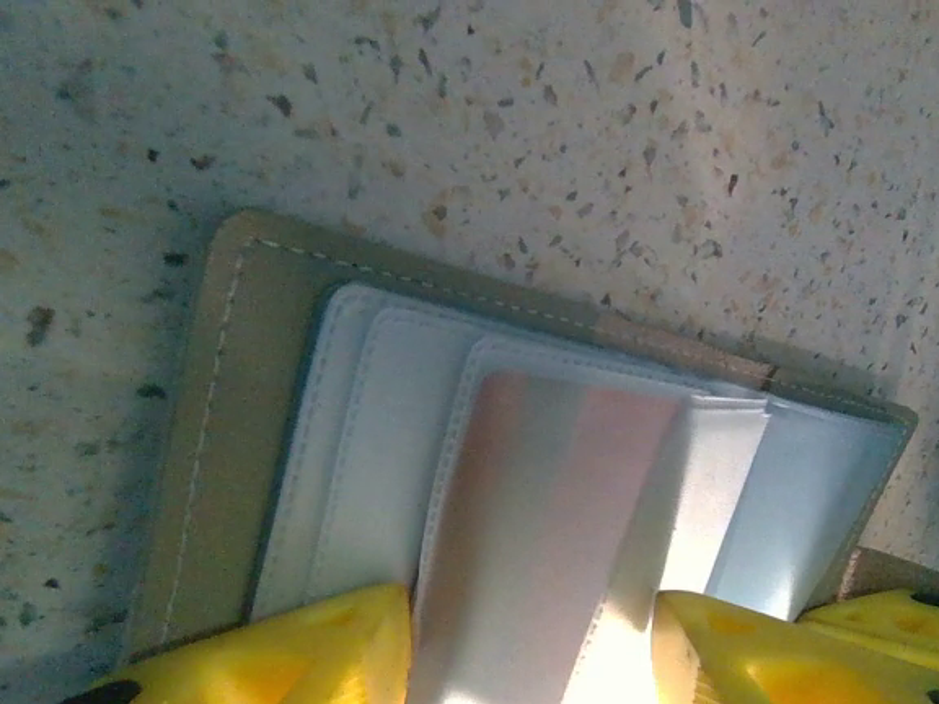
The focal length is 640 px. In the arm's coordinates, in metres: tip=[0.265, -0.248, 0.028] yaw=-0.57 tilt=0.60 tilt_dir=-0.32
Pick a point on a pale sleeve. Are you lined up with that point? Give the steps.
Pale sleeve: pixel (489, 652)
Spot straight below the gripper: (486, 578)
Error right in the image ≈ 0.000 m
Error up in the image ≈ -0.015 m
Image right, in the arm's axes = (cos(yaw), sin(yaw)) = (cos(-0.57), sin(-0.57)) = (0.842, -0.540)
Image up, in the arm's axes = (-sin(yaw), cos(yaw)) = (0.540, 0.842)
Move = error right × image right + error up × image up = 0.000 × (0.842, -0.540) + (-0.015) × (0.540, 0.842) = (-0.008, -0.013) m
Goal = tip + move = (0.265, -0.248) + (-0.008, -0.013) = (0.257, -0.261) m
Distance to move = √((-0.008)² + (-0.013)²) = 0.015 m
Lined up (within 0.02 m)? 0.015 < 0.02, so yes
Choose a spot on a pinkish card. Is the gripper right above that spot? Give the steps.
Pinkish card: pixel (555, 506)
Spot straight below the gripper: (486, 578)
Error right in the image ≈ 0.014 m
Error up in the image ≈ 0.009 m
Image right, in the arm's axes = (cos(yaw), sin(yaw)) = (cos(-0.57), sin(-0.57)) = (0.842, -0.540)
Image up, in the arm's axes = (-sin(yaw), cos(yaw)) = (0.540, 0.842)
Move = error right × image right + error up × image up = 0.014 × (0.842, -0.540) + 0.009 × (0.540, 0.842) = (0.017, 0.000) m
Goal = tip + move = (0.265, -0.248) + (0.017, 0.000) = (0.282, -0.248) m
Distance to move = √(0.017² + 0.000²) = 0.017 m
Lined up (within 0.02 m)? 0.017 < 0.02, so yes
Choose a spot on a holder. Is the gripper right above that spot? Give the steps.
Holder: pixel (229, 424)
Spot straight below the gripper: (486, 578)
Error right in the image ≈ -0.033 m
Error up in the image ≈ 0.033 m
Image right, in the arm's axes = (cos(yaw), sin(yaw)) = (cos(-0.57), sin(-0.57)) = (0.842, -0.540)
Image up, in the arm's axes = (-sin(yaw), cos(yaw)) = (0.540, 0.842)
Move = error right × image right + error up × image up = -0.033 × (0.842, -0.540) + 0.033 × (0.540, 0.842) = (-0.010, 0.046) m
Goal = tip + move = (0.265, -0.248) + (-0.010, 0.046) = (0.255, -0.202) m
Distance to move = √((-0.010)² + 0.046²) = 0.047 m
Lined up (within 0.02 m)? 0.047 ≥ 0.02, so no
